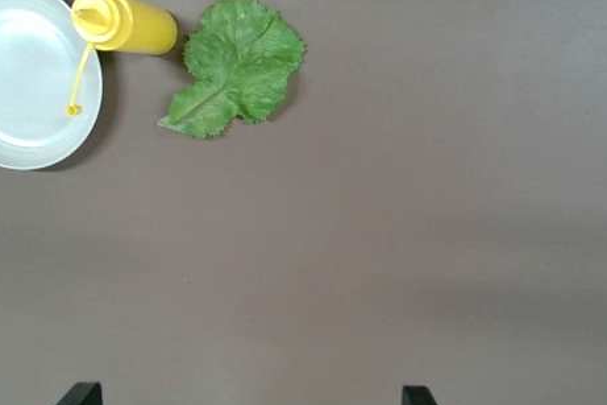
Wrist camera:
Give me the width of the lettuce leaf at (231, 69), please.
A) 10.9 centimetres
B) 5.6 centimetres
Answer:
A
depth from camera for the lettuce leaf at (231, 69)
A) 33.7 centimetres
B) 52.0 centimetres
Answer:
B
